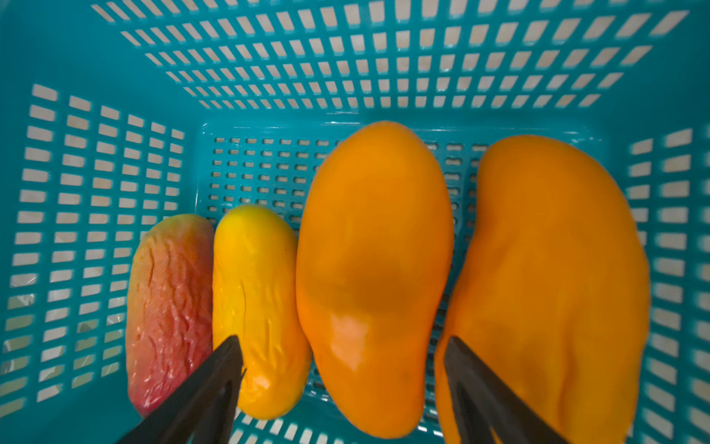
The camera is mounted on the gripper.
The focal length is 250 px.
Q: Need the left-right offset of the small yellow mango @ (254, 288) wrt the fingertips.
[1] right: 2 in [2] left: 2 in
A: 2
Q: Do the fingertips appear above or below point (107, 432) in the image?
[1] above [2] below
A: 1
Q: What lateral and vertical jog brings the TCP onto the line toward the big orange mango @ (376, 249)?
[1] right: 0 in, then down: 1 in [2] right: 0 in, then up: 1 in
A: 2
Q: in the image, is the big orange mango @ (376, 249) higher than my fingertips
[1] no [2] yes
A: 2
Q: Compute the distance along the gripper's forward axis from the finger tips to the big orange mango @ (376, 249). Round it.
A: 1 in.
